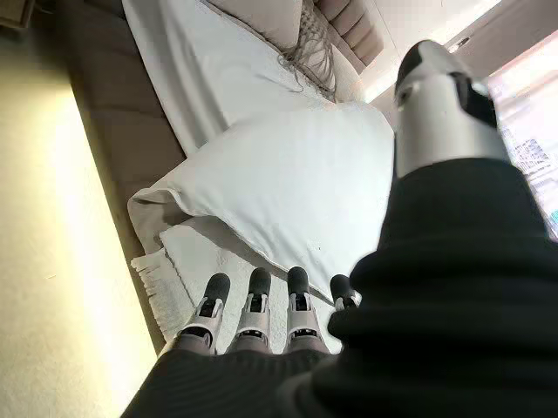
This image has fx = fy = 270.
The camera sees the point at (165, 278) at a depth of 50.8 cm.
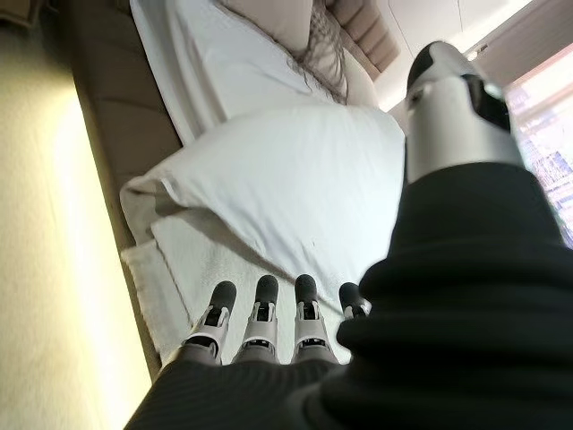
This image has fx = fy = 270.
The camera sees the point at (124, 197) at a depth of 50.7 cm.
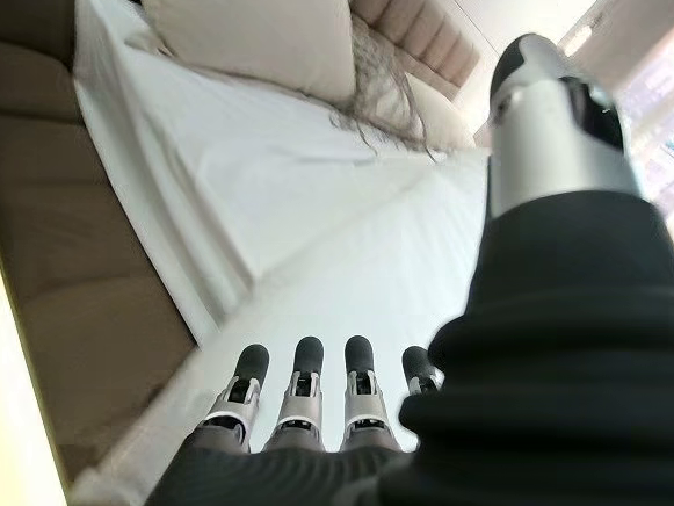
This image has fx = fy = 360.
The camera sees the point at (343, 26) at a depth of 108.2 cm.
